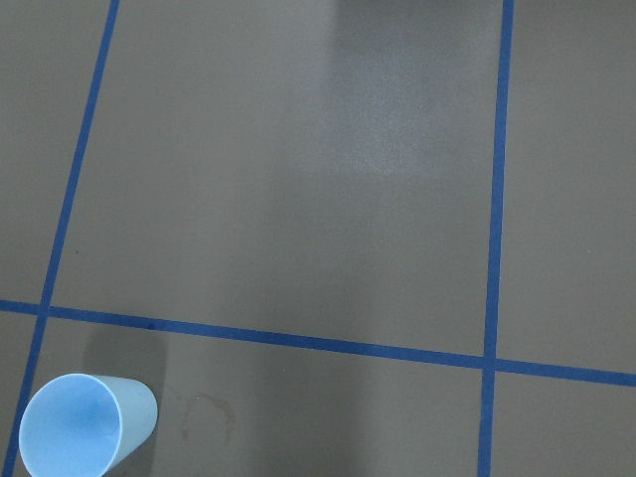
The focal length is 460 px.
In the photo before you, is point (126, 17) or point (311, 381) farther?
point (126, 17)

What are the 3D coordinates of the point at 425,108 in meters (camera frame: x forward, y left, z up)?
(0.428, -0.101, 0.120)

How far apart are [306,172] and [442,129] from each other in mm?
132

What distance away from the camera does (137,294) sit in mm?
418

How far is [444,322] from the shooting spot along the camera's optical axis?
39.1 centimetres

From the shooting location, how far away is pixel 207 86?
0.45m

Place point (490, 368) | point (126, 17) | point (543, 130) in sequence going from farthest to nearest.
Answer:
point (126, 17), point (543, 130), point (490, 368)

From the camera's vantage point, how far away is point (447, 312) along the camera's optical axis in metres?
0.39

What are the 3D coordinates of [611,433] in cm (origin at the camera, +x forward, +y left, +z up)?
(36.4, -23.4, -15.7)

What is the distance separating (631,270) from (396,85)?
26.2cm

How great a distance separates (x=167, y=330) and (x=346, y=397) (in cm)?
16.8

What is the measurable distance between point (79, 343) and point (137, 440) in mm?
112

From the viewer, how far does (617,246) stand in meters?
0.39

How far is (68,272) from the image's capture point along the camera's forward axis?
427 mm

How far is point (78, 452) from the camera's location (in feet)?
1.19

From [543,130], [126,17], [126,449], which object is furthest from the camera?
[126,17]

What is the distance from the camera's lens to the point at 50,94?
1.524ft

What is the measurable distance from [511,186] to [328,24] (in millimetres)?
236

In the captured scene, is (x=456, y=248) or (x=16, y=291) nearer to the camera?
(x=456, y=248)

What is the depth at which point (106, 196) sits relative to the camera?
17.25 inches

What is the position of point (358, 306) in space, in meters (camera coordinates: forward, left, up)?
(0.399, -0.035, -0.061)

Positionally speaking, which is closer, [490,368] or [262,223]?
[490,368]

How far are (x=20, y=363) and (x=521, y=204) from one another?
1.550ft
